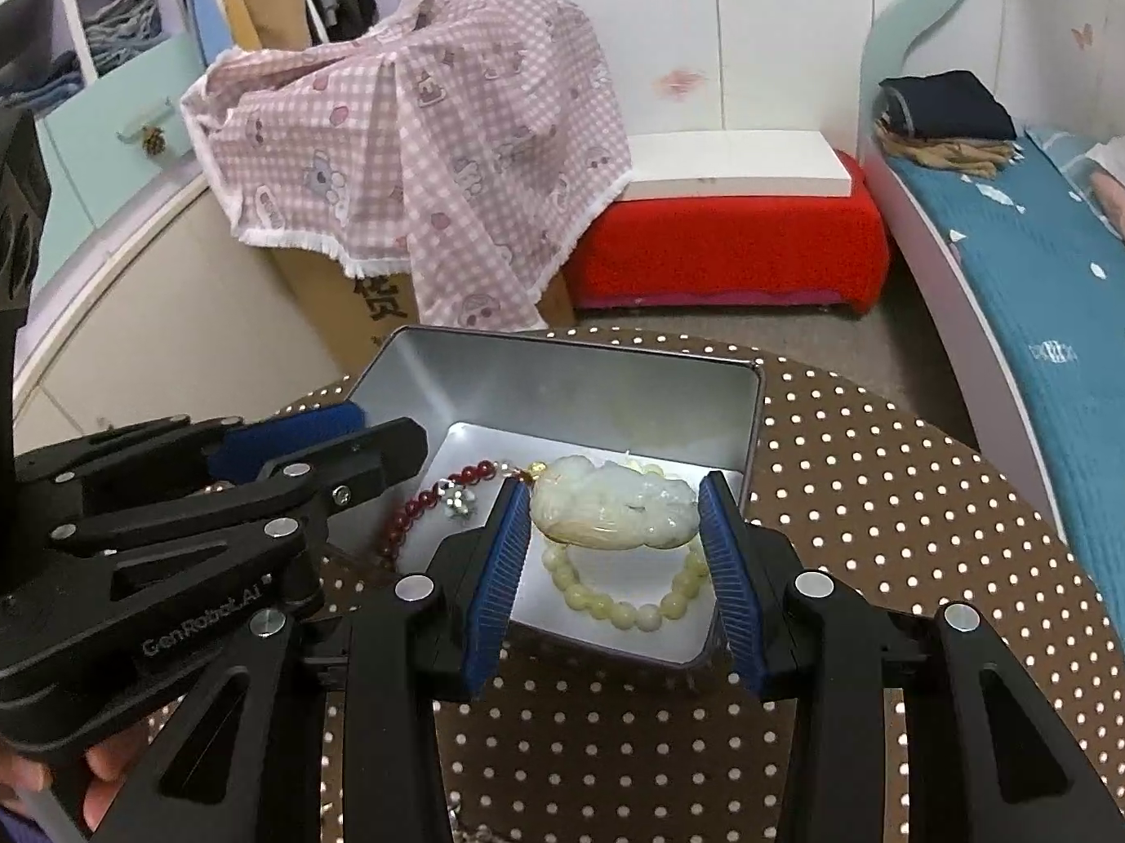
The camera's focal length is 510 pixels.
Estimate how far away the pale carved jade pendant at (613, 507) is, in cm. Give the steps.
Physical size ≈ 2.2 cm
Edges: (611, 551), (617, 463)
Apparent size = √((617 - 611)² + (551 - 463)²) = 88 px
Depth = focal length · physical size / apparent size = 510 · 2.2 / 88 = 12.8 cm
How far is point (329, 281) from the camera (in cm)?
82.0
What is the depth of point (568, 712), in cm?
14.6
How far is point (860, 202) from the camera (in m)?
0.984
